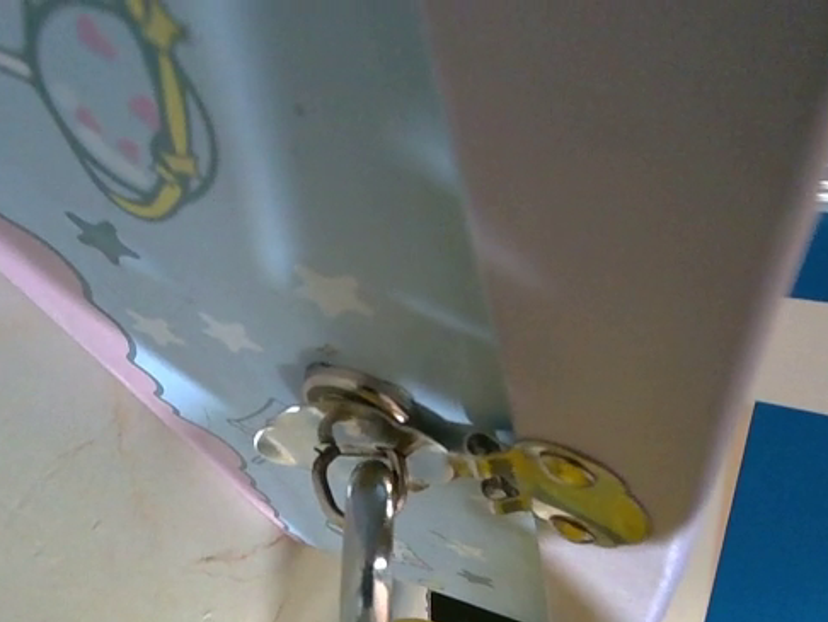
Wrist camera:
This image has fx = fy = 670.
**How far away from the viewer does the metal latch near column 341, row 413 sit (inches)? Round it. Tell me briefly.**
Depth: 3 inches.

